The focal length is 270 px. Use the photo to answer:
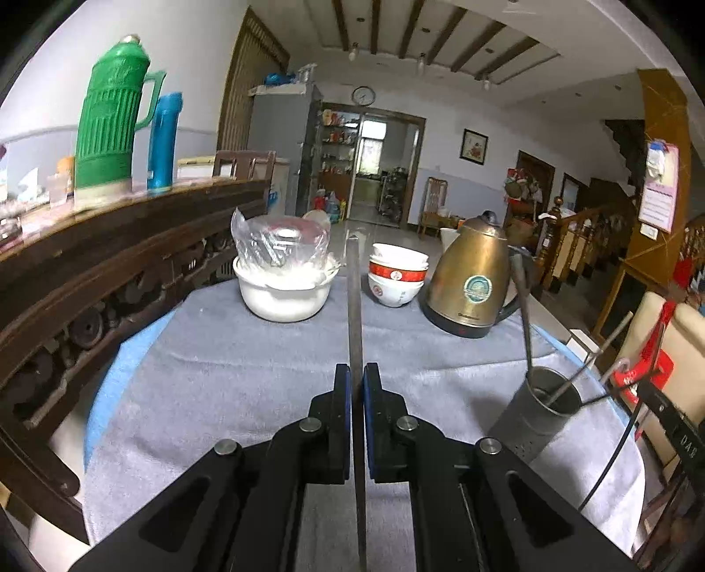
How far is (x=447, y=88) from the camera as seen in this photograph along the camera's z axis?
3223 millimetres

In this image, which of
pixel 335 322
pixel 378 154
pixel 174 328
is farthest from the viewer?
pixel 378 154

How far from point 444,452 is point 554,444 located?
35.0 centimetres

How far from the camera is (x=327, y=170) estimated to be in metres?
4.059

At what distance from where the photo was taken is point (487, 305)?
0.449 metres

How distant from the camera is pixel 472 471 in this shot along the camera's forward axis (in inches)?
2.48

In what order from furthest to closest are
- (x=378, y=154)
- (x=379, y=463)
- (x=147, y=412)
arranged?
(x=378, y=154), (x=147, y=412), (x=379, y=463)

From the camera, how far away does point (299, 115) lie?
2.203 meters

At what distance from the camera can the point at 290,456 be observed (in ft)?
0.212

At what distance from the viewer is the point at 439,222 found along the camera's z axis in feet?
13.701

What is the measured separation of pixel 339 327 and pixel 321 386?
145mm

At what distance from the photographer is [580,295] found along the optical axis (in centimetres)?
214.8

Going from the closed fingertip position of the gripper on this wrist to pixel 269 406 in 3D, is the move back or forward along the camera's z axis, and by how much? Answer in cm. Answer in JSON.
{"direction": "forward", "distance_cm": 15.2}

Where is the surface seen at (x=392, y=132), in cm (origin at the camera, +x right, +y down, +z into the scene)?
(69.3, -288.8, 390.9)

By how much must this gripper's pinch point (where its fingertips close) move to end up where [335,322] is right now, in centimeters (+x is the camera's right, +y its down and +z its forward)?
(-2.7, 0.1, 33.6)

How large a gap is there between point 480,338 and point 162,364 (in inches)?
21.31

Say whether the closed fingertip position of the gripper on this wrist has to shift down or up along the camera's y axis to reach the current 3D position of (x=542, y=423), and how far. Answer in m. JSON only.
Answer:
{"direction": "down", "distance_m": 0.084}

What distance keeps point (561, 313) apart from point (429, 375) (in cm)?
268.6

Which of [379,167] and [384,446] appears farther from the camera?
[379,167]

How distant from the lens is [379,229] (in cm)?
414.6

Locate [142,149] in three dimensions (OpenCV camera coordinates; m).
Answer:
(-1.220, -0.889, 1.028)

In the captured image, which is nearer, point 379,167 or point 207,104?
point 207,104

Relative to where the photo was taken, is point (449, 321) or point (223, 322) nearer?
point (223, 322)

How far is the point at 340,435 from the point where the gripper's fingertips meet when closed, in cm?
5.4

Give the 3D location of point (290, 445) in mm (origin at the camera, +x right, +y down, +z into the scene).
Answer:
(-18, 41, 69)

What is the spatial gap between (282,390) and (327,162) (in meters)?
4.487

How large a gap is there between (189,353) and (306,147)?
2.839 m
